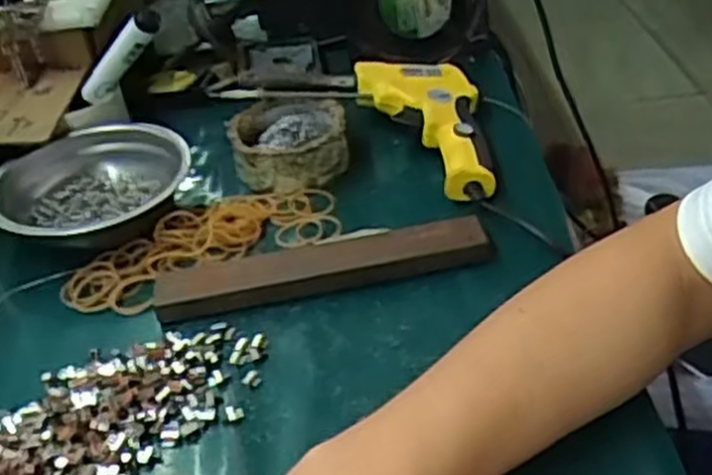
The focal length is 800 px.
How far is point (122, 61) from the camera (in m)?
0.564
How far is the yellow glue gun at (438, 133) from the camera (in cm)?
56.3
